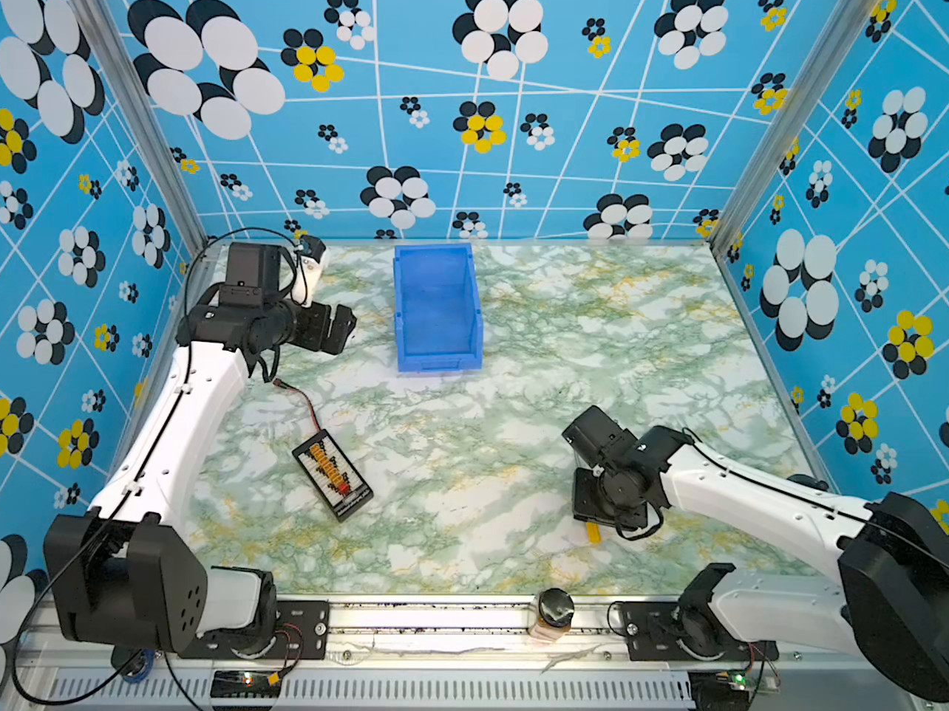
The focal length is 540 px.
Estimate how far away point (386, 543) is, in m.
0.83
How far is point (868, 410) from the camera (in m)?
0.85
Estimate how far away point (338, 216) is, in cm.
122.5
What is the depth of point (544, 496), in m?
0.88
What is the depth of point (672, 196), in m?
1.17
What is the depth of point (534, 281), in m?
1.16
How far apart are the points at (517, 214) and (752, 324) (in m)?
0.54
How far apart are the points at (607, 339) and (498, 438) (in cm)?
30.9
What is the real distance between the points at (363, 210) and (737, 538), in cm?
91.3
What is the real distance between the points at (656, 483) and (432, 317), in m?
0.58
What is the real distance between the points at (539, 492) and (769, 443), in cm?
40.9
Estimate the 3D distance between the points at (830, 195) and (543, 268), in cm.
51.5
